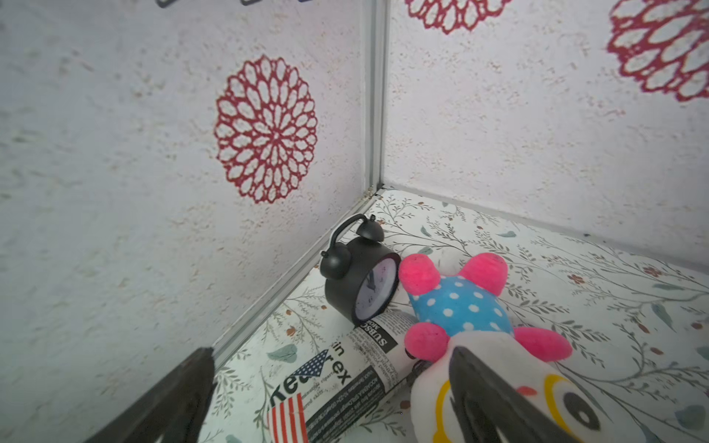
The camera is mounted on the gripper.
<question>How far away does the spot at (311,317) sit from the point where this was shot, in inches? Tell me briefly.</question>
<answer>11.7 inches from the camera.</answer>
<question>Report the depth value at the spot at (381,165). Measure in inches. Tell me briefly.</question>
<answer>It's 21.6 inches away.</answer>
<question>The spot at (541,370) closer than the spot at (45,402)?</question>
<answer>Yep</answer>
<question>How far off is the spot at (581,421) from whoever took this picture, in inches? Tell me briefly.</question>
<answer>5.6 inches, roughly.</answer>
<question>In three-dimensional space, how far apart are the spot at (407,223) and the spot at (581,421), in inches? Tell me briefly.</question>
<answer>Roughly 11.5 inches.</answer>
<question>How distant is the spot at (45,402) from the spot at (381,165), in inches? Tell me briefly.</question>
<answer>Looks like 21.8 inches.</answer>
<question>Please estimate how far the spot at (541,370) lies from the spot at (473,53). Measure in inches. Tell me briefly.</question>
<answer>About 15.6 inches, straight-line.</answer>
